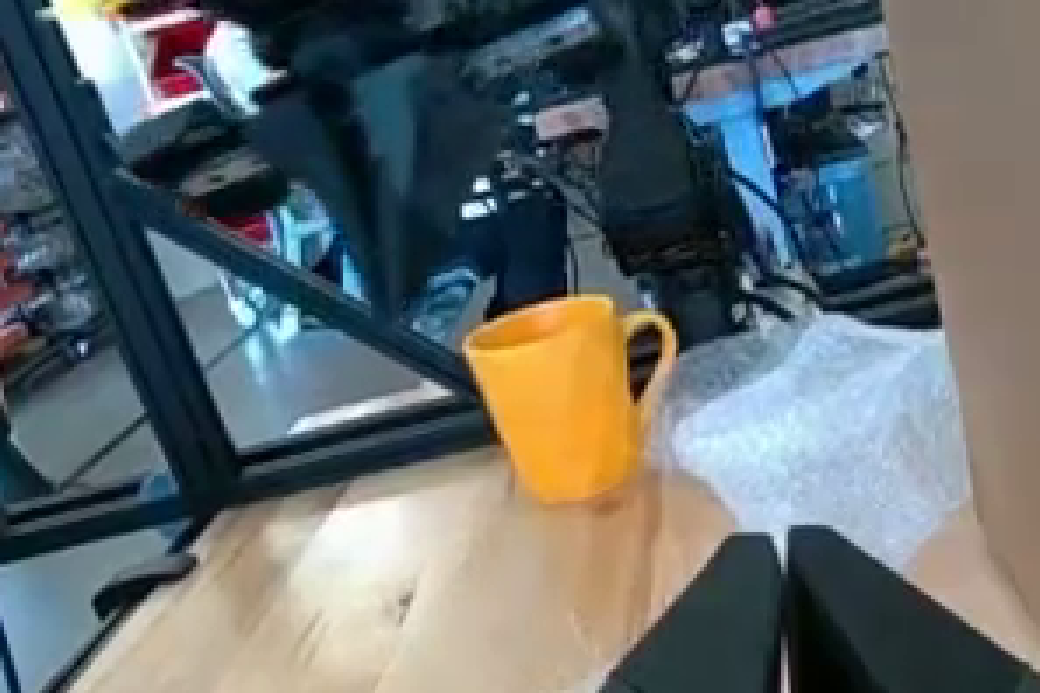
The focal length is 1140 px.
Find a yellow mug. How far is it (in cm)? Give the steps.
Pixel: (544, 351)
Endpoints: (553, 303), (626, 481)
Size in pixels = √((626 − 553)² + (481 − 303)²) = 192 px
Actual size ≈ 11.0 cm
Depth = focal length × actual size ÷ size in pixels = 1140 × 11.0 ÷ 192 = 65.3 cm
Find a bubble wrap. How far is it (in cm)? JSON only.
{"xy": [807, 418], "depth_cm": 60.8}
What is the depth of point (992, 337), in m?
0.361
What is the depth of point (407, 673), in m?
0.505
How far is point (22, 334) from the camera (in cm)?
351.6
